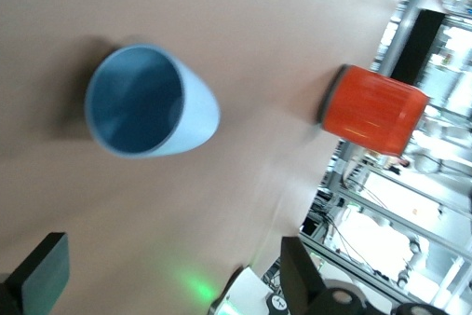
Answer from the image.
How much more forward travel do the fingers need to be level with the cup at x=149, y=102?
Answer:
around 14.8 cm
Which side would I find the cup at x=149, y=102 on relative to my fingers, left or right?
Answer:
left
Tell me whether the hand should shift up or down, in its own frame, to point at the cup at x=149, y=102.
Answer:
up
